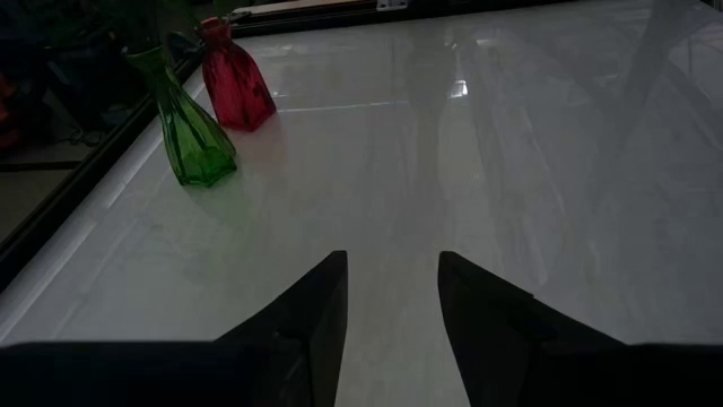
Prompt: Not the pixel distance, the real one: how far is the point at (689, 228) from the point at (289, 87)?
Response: approximately 17.1 inches

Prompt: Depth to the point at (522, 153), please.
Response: approximately 13.1 inches

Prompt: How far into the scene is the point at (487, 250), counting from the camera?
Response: approximately 10.4 inches

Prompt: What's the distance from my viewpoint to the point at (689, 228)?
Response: approximately 10.1 inches

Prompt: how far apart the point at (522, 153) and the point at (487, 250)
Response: approximately 4.7 inches

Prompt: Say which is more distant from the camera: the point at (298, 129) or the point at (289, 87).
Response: the point at (289, 87)

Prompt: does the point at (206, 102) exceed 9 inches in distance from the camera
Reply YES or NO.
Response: YES

